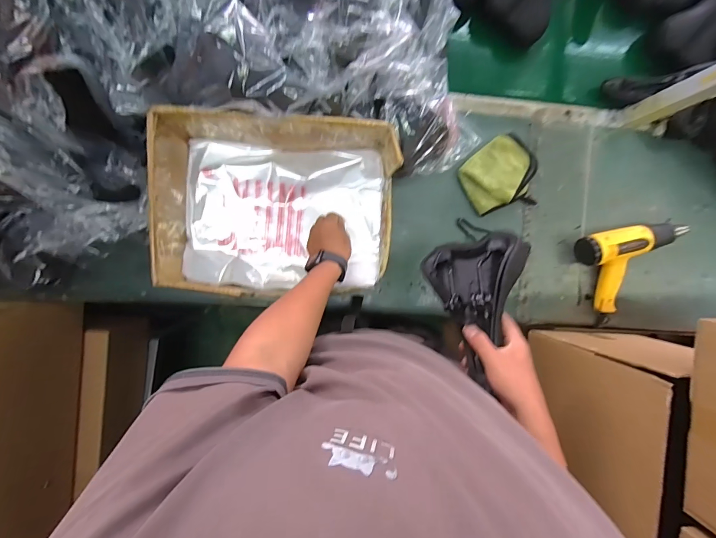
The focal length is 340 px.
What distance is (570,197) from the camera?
2.770 feet

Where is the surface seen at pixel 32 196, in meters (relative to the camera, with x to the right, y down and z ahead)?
(-0.546, -0.121, 0.572)

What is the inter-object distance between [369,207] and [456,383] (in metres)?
0.45

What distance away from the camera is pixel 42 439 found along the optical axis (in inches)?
29.89

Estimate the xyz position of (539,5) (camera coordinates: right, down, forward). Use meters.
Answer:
(0.441, -0.638, 0.827)

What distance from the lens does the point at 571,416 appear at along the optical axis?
0.62 metres

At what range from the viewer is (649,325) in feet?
2.67

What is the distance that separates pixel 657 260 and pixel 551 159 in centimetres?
36.7

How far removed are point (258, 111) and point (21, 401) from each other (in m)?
0.77

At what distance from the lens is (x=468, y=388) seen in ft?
1.26

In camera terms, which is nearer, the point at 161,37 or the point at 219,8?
the point at 219,8

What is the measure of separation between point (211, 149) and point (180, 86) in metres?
0.18

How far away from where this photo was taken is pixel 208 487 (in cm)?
18.6

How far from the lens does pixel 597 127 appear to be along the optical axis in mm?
832

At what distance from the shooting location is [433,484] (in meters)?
0.21

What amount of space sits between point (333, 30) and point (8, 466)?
3.362 ft

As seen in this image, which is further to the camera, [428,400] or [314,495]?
[428,400]

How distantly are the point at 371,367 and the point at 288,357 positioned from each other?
10.8 centimetres

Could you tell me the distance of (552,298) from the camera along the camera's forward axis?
0.85m

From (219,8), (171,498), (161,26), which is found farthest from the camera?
(161,26)

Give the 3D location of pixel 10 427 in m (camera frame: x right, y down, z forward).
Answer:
(-0.702, 0.319, 0.689)

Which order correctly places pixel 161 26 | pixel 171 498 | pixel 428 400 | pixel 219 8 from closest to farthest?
pixel 171 498 < pixel 428 400 < pixel 219 8 < pixel 161 26

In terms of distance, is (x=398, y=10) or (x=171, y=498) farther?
(x=398, y=10)
